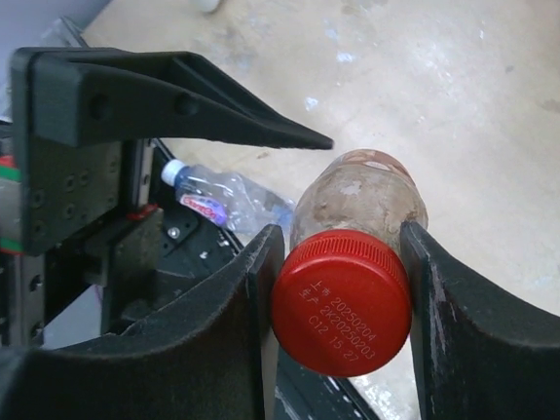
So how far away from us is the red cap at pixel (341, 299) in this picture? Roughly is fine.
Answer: about 11 centimetres
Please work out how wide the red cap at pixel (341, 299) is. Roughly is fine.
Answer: about 4 centimetres
